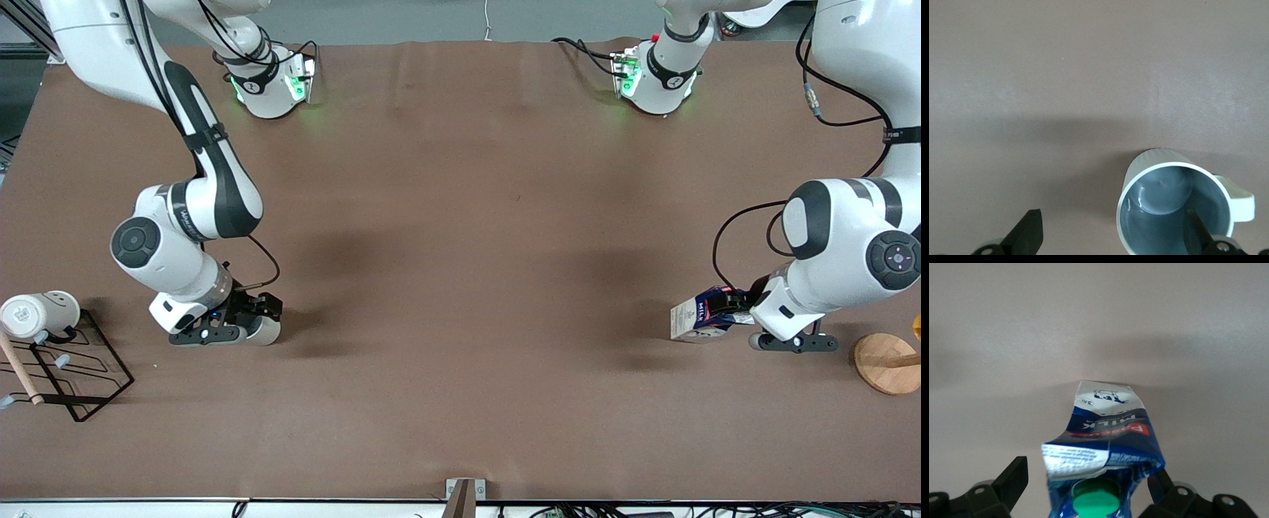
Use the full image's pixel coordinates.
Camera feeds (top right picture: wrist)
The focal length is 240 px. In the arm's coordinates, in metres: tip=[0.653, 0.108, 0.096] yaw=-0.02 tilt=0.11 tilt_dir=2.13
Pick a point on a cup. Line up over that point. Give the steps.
Cup: at (1173, 221)
Where the gripper would land: (1112, 213)
Error right in the picture ≈ 0.051 m
Error up in the picture ≈ -0.036 m
Picture right, in the arm's axes = (cos(yaw), sin(yaw)) = (cos(-0.02), sin(-0.02)) = (1.000, -0.020)
Picture up, in the arm's axes = (-sin(yaw), cos(yaw)) = (0.020, 1.000)
Move = error right * picture right + error up * picture up = 0.051 * (1.000, -0.020) + (-0.036) * (0.020, 1.000) = (0.050, -0.037) m
Target = tip + move = (0.653, 0.108) + (0.050, -0.037) = (0.703, 0.071) m
Length of the move = sqrt(0.050^2 + (-0.037)^2) = 0.062 m
Lined up already (within 0.02 m)? 0.062 >= 0.02, so no
